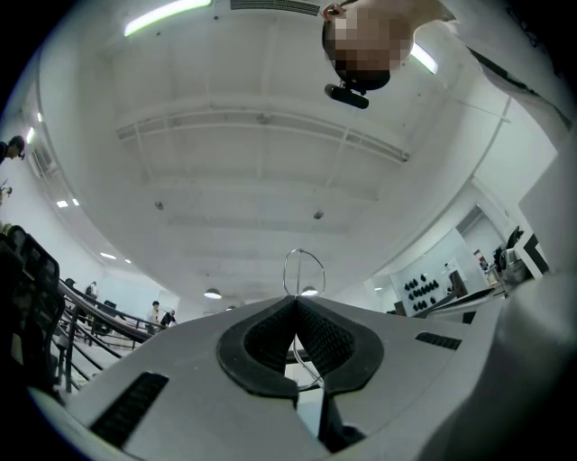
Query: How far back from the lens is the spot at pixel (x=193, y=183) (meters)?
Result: ~2.406 meters
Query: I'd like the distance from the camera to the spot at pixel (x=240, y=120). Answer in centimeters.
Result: ~162.2 centimeters
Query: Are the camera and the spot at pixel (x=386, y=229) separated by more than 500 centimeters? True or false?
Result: false
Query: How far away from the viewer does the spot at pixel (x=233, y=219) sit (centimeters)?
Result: ~324.6 centimeters
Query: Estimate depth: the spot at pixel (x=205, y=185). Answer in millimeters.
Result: ~2484 millimeters
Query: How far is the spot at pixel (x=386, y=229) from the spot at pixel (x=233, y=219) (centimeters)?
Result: ~359.9 centimeters
